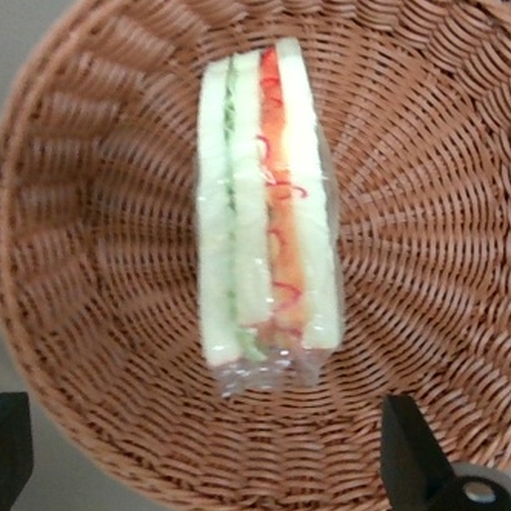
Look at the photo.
Measured from the fingertips, the sandwich at (268,205) is 8.4 cm away.
In the gripper's frame, the round reddish-brown basket at (482,220) sits relative to its pointing line, up or down, at 2.4 cm up.
The lateral move that lines the hand up with the round reddish-brown basket at (482,220) is 12.9 cm right.
The round reddish-brown basket at (482,220) sits 30.5 cm from the camera.
